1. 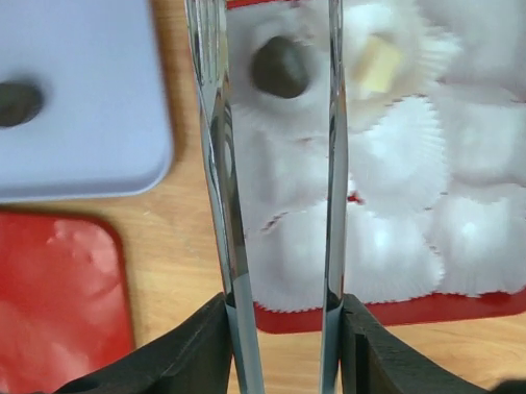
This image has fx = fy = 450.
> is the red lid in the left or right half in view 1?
left
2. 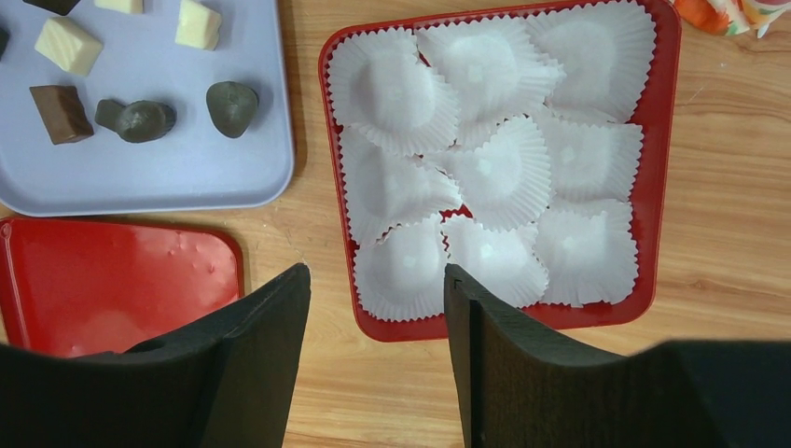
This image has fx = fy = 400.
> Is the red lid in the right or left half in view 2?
left
